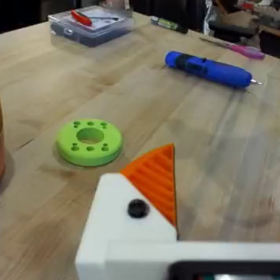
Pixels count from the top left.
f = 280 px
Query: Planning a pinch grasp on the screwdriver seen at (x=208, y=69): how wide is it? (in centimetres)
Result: 4.7 cm
